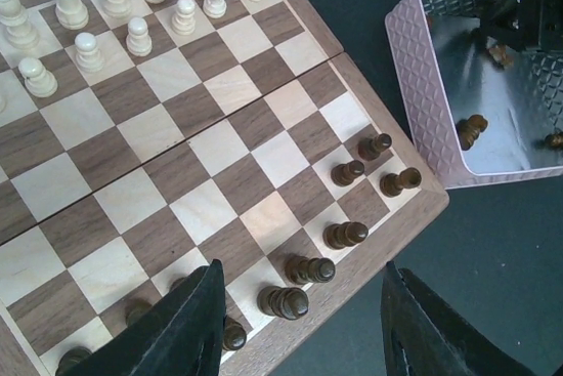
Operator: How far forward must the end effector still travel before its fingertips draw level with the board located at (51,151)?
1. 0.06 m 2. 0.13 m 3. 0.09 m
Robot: 2.
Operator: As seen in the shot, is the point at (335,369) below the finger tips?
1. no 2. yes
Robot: 2.
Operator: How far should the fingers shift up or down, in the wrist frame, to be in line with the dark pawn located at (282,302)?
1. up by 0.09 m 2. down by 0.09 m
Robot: 2.
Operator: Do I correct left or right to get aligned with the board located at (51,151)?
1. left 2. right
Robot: 1.
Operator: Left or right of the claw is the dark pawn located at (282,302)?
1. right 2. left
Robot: 2.
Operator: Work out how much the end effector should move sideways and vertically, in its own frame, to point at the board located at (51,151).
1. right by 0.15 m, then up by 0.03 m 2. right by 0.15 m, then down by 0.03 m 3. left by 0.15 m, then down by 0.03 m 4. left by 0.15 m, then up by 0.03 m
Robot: 3.
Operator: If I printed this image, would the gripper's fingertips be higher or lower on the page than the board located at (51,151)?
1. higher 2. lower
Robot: 2.
